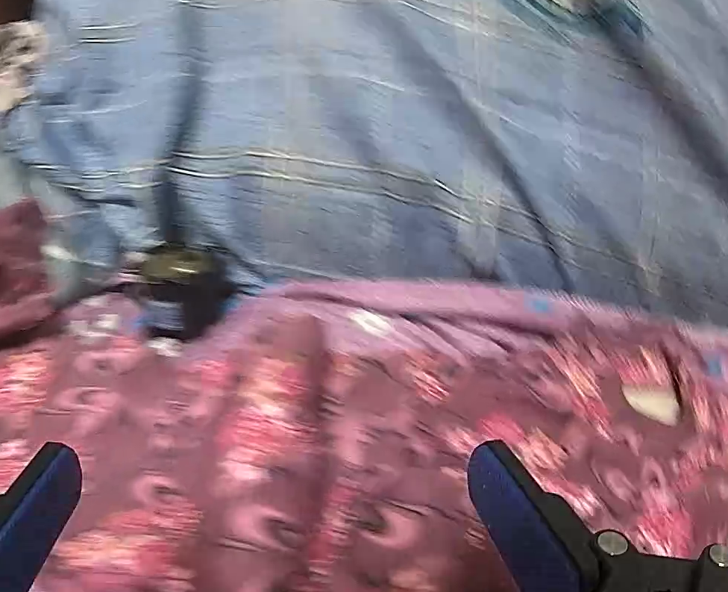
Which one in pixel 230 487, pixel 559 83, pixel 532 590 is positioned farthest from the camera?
pixel 559 83

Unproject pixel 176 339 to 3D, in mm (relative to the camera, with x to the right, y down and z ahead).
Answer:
(-131, 30, 301)

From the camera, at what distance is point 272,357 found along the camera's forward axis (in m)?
0.284

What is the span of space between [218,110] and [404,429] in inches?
9.73

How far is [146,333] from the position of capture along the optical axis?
0.290m

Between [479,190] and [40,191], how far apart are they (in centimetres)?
34.2

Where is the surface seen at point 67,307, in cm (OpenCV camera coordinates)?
(-22.3, 0.8, 29.5)

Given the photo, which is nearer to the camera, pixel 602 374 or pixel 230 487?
pixel 230 487

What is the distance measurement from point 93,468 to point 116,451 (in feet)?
0.054

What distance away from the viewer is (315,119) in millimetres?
289

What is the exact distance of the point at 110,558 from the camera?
6.05 inches

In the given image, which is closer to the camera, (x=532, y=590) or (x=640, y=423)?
(x=532, y=590)

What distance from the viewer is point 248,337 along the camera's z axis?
1.001 feet

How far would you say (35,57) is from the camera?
11.76 inches

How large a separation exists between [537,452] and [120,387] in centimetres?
24.4

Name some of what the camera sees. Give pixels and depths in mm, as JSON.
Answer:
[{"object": "blue checked cover", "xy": [372, 85], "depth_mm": 280}]

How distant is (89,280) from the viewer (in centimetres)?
31.7

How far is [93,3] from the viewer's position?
0.917 ft
